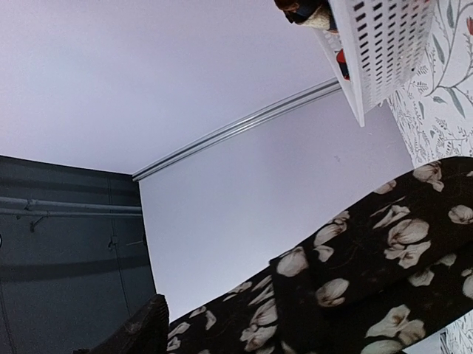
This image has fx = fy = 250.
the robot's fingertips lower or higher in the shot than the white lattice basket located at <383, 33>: lower
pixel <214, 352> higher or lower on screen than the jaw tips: lower
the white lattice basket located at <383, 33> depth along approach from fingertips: 10.3 centimetres
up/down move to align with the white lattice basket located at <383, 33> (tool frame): up: 11.9 centimetres
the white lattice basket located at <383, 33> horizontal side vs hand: right
